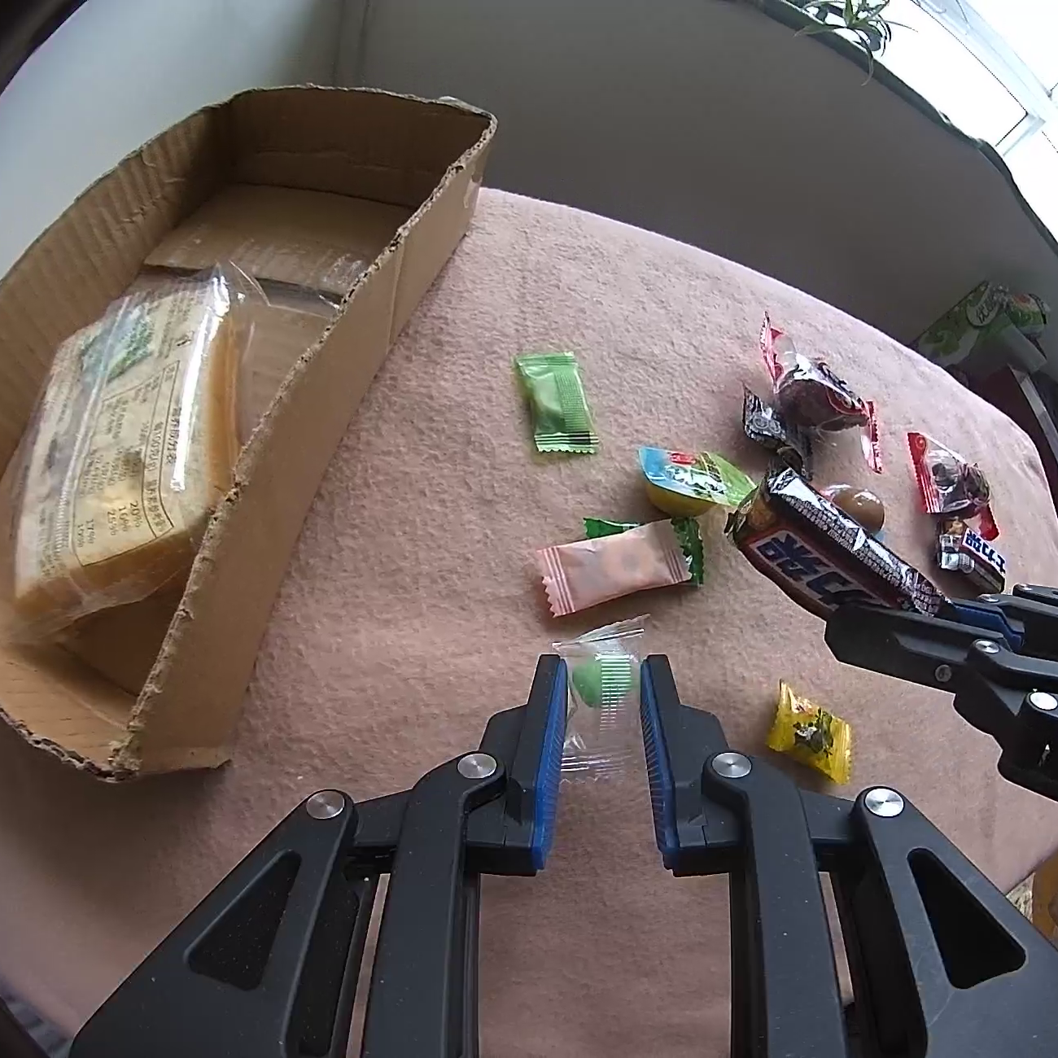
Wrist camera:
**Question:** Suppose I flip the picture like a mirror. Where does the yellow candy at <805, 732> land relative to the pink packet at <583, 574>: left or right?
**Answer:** left

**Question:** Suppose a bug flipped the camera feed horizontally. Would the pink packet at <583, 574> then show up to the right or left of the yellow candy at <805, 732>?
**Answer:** right

